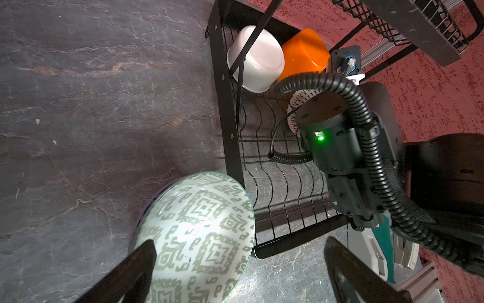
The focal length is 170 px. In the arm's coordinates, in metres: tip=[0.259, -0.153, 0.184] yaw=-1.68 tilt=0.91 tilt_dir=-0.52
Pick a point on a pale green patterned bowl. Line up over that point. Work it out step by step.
Pale green patterned bowl: pixel (199, 236)
Spot straight below the gripper: (194, 234)
Error right in the picture ≈ 0.006 m
Error up in the picture ≈ -0.003 m
Picture right, in the arm's axes = (cos(yaw), sin(yaw)) = (cos(-1.68), sin(-1.68)) = (-0.109, -0.994)
Picture up, in the arm's axes = (-sin(yaw), cos(yaw)) = (0.994, -0.109)
Move = error right * picture right + error up * picture up = 0.006 * (-0.109, -0.994) + (-0.003) * (0.994, -0.109) = (-0.004, -0.006) m
Target = tip + move = (0.259, -0.153) + (-0.004, -0.006) = (0.255, -0.159) m
Distance to move = sqrt((-0.004)^2 + (-0.006)^2) = 0.007 m
Lined up already (within 0.02 m)? 0.007 < 0.02, so yes
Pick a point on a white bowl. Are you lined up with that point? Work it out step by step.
White bowl: pixel (255, 62)
Spot straight below the gripper: (194, 234)
Error right in the picture ≈ 0.082 m
Error up in the picture ≈ 0.244 m
Picture right, in the arm's axes = (cos(yaw), sin(yaw)) = (cos(-1.68), sin(-1.68)) = (-0.109, -0.994)
Picture up, in the arm's axes = (-sin(yaw), cos(yaw)) = (0.994, -0.109)
Move = error right * picture right + error up * picture up = 0.082 * (-0.109, -0.994) + 0.244 * (0.994, -0.109) = (0.234, -0.108) m
Target = tip + move = (0.259, -0.153) + (0.234, -0.108) = (0.493, -0.261) m
Distance to move = sqrt(0.234^2 + (-0.108)^2) = 0.258 m
Lined up (within 0.02 m)? 0.258 >= 0.02, so no
